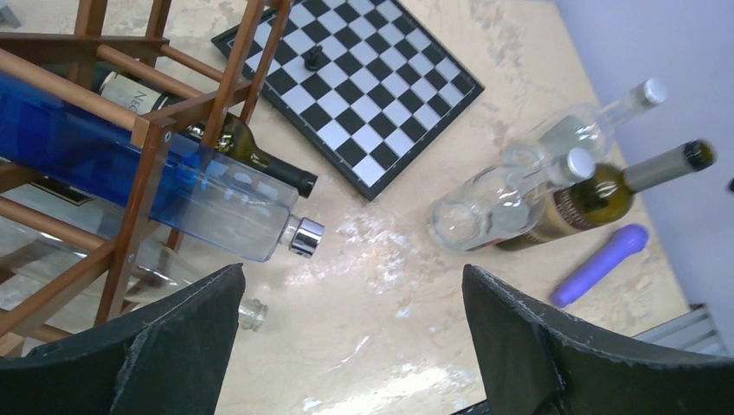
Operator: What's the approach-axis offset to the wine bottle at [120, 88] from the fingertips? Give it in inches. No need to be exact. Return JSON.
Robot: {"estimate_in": 10}
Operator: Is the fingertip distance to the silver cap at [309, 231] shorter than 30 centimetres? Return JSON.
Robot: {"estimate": true}
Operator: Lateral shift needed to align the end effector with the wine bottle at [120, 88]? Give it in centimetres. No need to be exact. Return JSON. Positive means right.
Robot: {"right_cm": -24}
